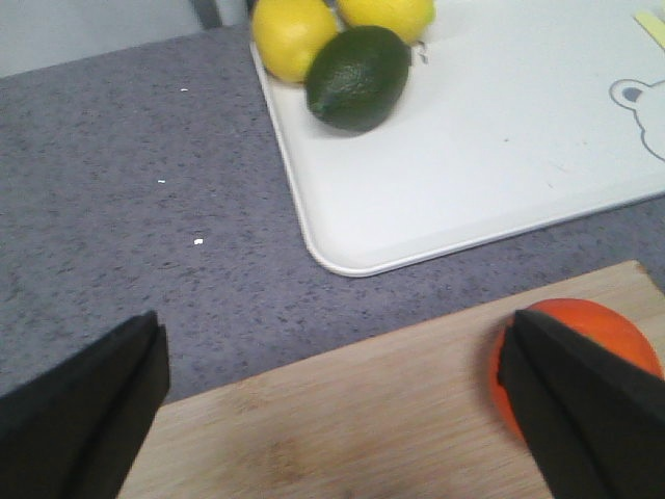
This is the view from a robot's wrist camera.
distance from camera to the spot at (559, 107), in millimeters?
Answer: 391
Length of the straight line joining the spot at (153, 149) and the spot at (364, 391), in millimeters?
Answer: 246
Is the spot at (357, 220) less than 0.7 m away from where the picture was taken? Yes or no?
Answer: yes
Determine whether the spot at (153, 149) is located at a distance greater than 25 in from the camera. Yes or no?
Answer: no
